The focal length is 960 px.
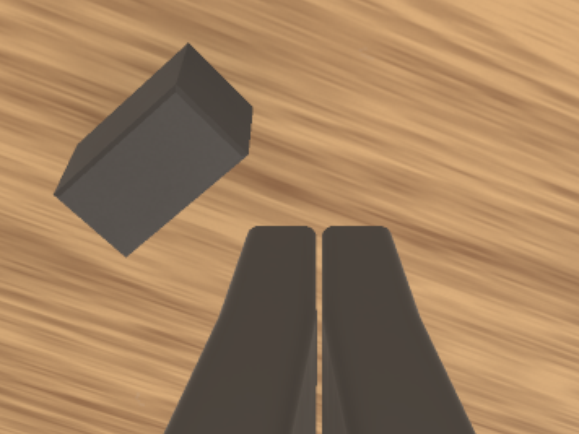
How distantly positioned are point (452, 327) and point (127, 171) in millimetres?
92

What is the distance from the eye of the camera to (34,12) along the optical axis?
194mm

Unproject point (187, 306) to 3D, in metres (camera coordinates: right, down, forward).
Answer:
(-0.024, 0.021, 0.229)

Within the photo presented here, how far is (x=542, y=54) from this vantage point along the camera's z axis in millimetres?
198

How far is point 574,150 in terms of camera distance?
208mm

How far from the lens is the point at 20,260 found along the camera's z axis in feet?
0.731

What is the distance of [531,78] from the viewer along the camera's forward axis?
200 mm

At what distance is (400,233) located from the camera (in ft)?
0.717

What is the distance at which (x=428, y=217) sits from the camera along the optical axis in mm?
217

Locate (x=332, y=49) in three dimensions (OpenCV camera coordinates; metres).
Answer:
(0.009, -0.035, 0.198)

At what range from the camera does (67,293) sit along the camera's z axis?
0.227 meters

